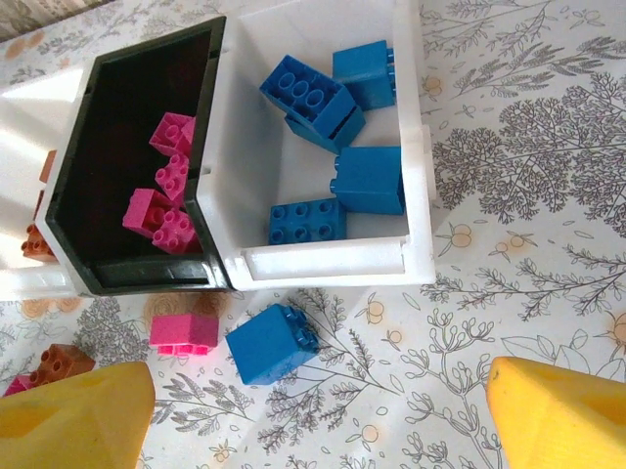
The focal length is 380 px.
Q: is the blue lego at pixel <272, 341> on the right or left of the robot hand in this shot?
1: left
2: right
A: 1
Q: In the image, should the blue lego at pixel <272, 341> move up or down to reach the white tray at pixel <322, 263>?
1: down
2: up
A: 2
